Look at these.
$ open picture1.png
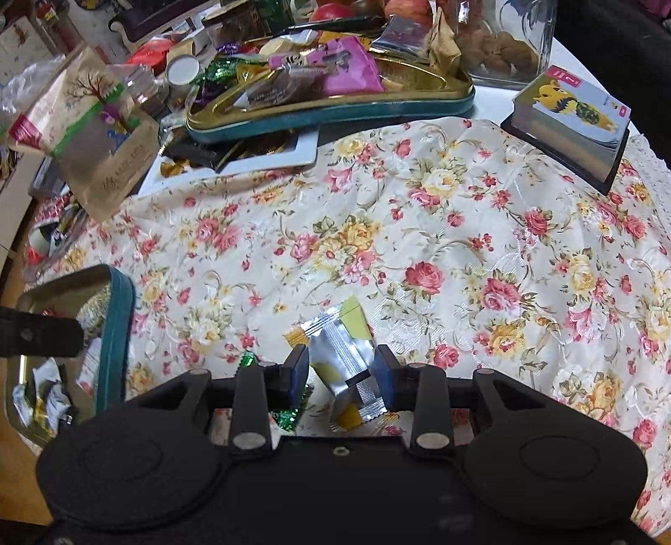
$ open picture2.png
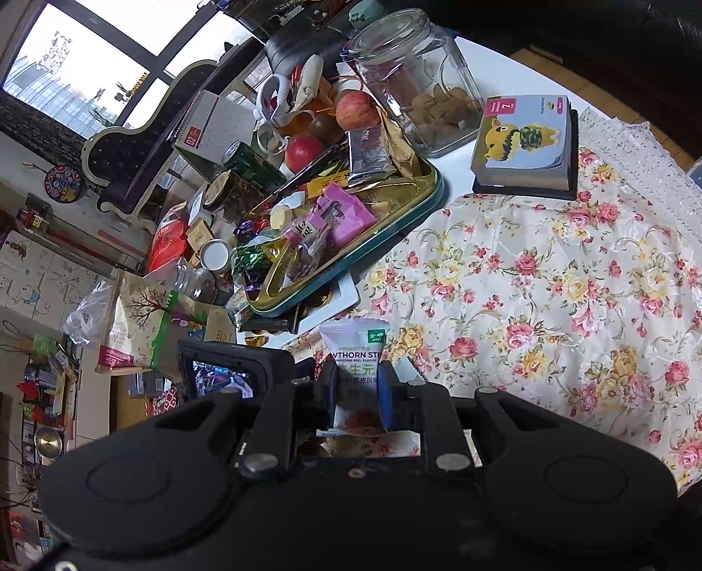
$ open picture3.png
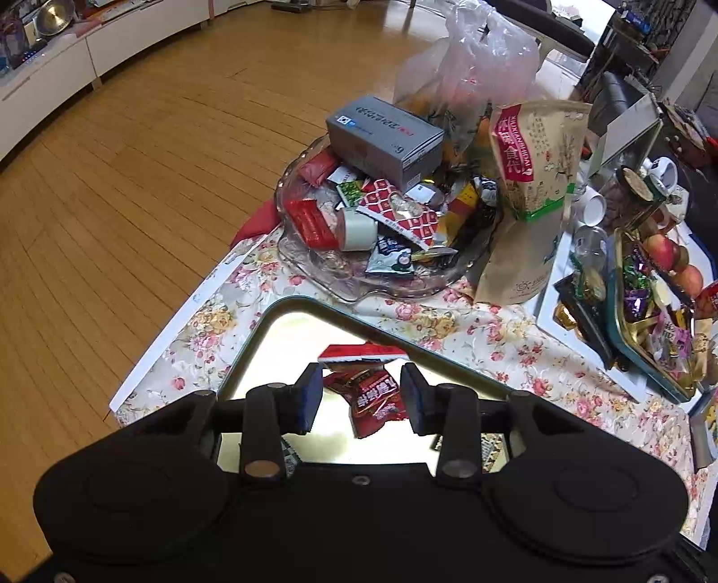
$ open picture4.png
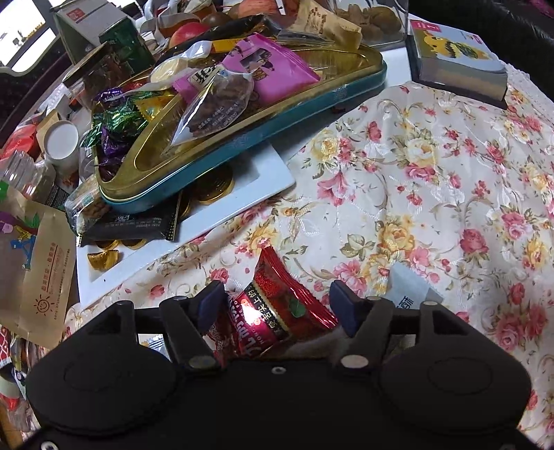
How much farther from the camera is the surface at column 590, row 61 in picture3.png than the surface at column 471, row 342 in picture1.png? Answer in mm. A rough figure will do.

1121 mm.

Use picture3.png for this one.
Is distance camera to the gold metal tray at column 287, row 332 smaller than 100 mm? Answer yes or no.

No.

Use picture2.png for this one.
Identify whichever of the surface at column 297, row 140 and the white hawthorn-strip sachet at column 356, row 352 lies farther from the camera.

The surface at column 297, row 140.

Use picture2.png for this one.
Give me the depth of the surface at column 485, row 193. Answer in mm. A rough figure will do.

~338 mm.

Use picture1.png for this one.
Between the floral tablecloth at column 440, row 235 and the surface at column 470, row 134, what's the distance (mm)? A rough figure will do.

~102 mm.

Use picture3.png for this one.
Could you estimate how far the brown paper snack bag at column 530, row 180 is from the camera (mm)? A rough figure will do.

~253 mm.

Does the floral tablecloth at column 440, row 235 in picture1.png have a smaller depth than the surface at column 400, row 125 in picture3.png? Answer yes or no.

Yes.

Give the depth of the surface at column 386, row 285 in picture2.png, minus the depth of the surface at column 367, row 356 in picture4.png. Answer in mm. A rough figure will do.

298 mm.

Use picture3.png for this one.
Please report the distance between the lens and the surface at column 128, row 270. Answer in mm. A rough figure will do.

~610 mm.

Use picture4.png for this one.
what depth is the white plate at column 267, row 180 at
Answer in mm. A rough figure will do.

~183 mm.

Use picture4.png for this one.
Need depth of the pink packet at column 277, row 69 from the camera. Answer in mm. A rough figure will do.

~180 mm.

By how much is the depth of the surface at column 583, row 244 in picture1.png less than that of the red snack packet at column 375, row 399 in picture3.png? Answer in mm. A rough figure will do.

90 mm.

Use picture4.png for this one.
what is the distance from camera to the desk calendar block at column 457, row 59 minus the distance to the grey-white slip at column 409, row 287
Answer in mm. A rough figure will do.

~47 mm.

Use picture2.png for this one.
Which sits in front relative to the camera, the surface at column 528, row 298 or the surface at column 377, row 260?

The surface at column 528, row 298.

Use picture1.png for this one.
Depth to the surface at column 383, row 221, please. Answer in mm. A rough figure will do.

~225 mm.

